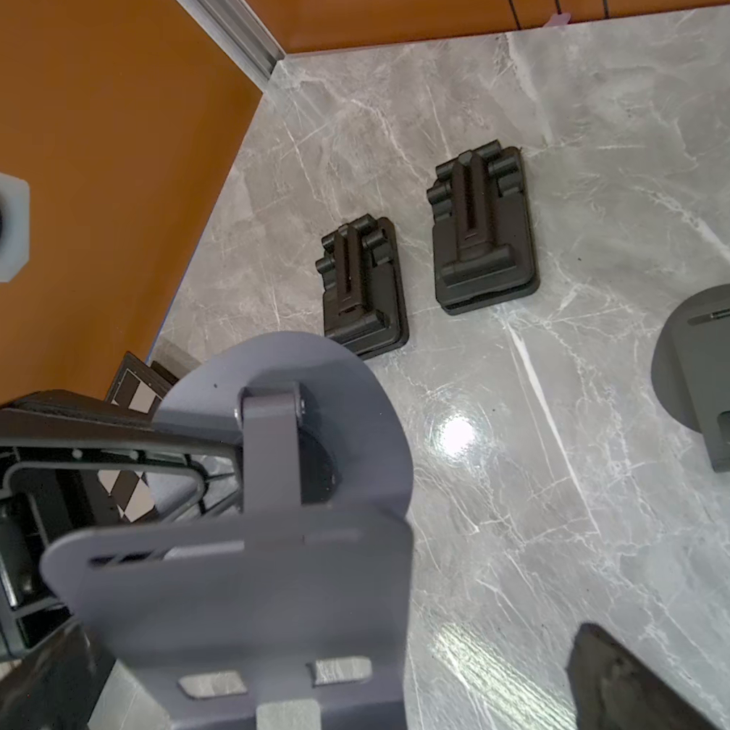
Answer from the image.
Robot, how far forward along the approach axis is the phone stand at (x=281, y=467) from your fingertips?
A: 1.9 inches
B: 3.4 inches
A: 1.9 inches

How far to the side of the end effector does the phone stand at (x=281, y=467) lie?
left 0.6 inches

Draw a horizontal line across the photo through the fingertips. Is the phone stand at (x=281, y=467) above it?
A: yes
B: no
A: yes

